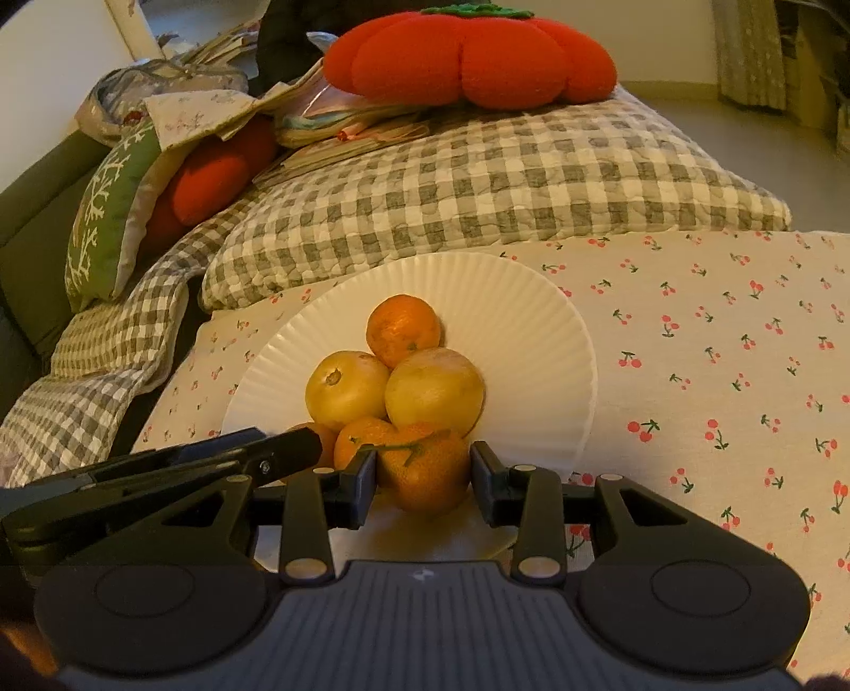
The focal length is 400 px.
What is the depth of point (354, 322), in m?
0.263
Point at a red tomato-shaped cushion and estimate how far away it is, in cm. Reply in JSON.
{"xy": [467, 56], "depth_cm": 30.0}
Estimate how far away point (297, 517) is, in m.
0.073
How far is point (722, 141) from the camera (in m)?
1.034
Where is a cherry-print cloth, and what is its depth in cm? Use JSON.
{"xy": [717, 372], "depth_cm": 18.0}
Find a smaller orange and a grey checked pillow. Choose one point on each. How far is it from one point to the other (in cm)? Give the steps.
Smaller orange: pixel (404, 329), depth: about 21.1 cm
Grey checked pillow: pixel (478, 191), depth: about 29.8 cm
Difference across the image: about 13.2 cm
Depth difference = 29.8 - 21.1 = 8.7 cm
Total distance = sqrt(difference across the image^2 + depth difference^2) = sqrt(13.2^2 + 8.7^2) = 15.8 cm
